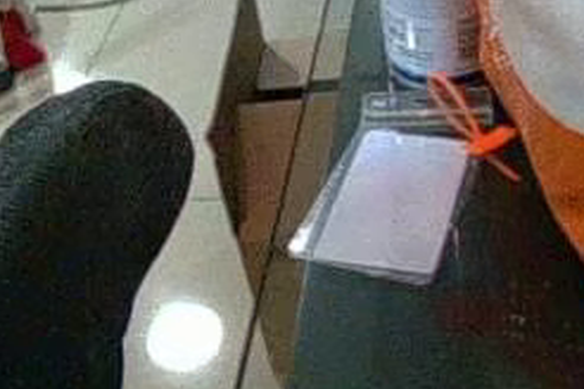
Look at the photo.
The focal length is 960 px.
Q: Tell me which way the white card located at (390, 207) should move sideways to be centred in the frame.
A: left
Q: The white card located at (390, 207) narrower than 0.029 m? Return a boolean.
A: False
